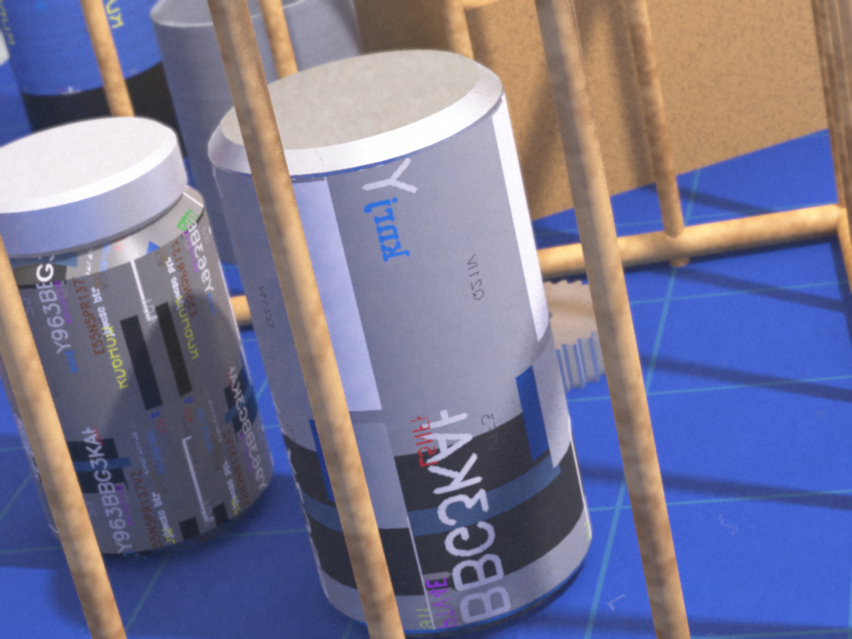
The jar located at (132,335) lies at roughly 0.529 m from the camera.
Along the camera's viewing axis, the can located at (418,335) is 0.462 m out.
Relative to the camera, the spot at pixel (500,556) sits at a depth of 0.487 m.
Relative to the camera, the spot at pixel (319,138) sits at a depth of 0.454 m.
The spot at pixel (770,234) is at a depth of 0.647 m.
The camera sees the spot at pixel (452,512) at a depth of 0.480 m.
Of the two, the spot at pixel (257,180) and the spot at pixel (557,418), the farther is the spot at pixel (557,418).
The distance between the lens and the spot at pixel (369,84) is 0.479 m.
